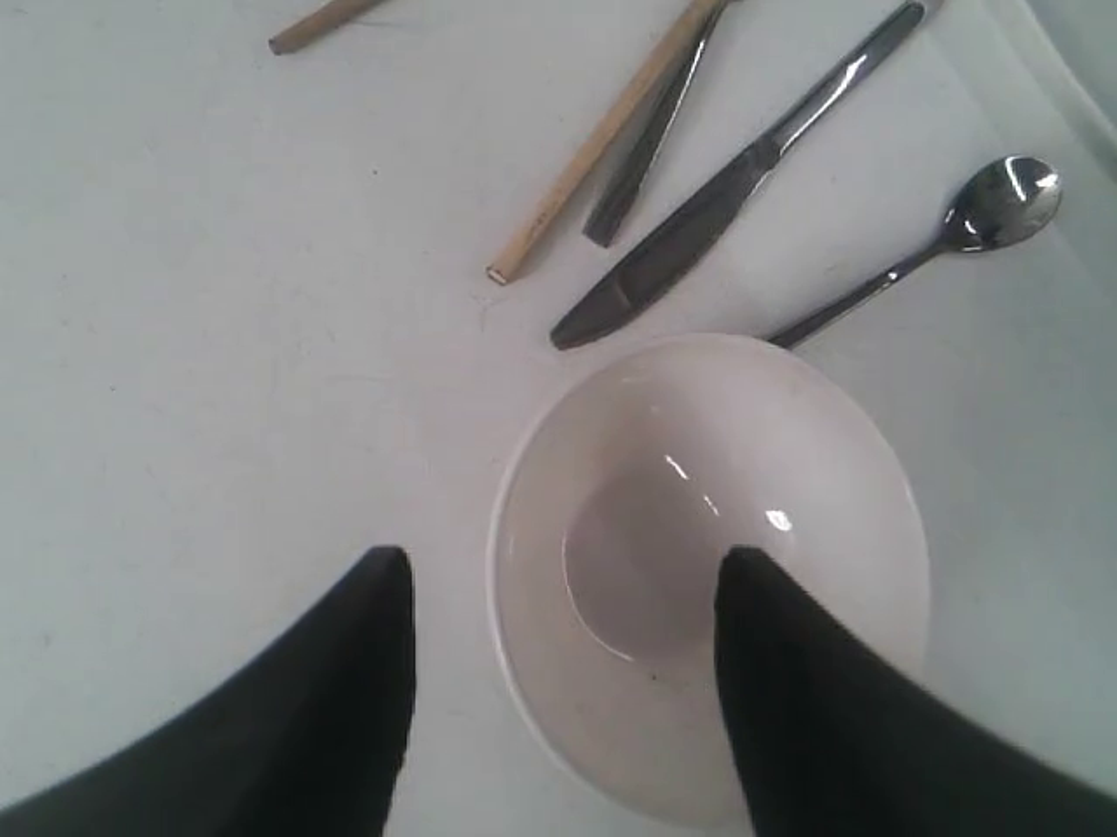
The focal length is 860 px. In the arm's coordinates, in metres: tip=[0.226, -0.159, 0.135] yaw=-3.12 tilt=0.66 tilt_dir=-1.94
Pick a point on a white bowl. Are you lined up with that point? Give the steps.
White bowl: pixel (707, 443)
Going straight down, the gripper lands at: (431, 602)
Error right in the image ≈ 0.074 m
Error up in the image ≈ 0.044 m
Image right, in the arm's axes = (cos(yaw), sin(yaw)) = (cos(-3.12), sin(-3.12)) = (-1.000, -0.022)
Image up, in the arm's axes = (-sin(yaw), cos(yaw)) = (0.022, -1.000)
Move = error right · image right + error up · image up = 0.074 · (-1.000, -0.022) + 0.044 · (0.022, -1.000) = (-0.073, -0.046) m
Goal = tip + move = (0.226, -0.159) + (-0.073, -0.046) = (0.153, -0.205) m
Distance to move = √((-0.073)² + (-0.046)²) = 0.086 m
Lined up (within 0.02 m)? 0.086 ≥ 0.02, so no
